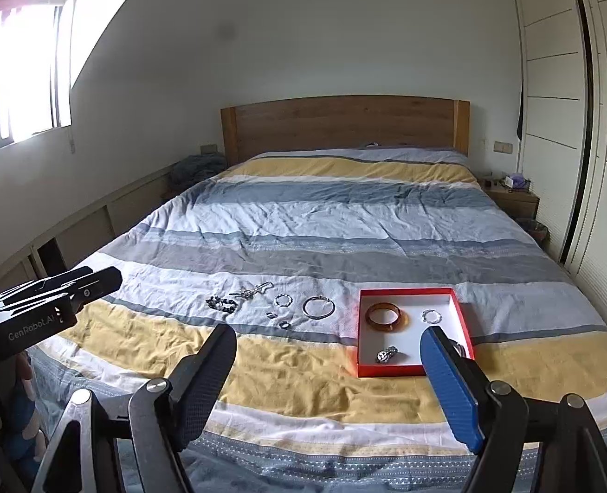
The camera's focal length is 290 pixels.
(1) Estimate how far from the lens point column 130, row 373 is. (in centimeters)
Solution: Looks like 45.8 centimeters.
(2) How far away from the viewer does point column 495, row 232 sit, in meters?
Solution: 0.861 meters from the camera.
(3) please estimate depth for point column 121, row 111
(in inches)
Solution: Depth: 58.6 inches.
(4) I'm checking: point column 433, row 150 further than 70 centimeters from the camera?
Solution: Yes
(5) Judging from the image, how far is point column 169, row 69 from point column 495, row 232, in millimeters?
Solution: Close to 2477 millimeters.
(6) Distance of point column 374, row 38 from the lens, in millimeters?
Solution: I'd estimate 1607 millimeters.
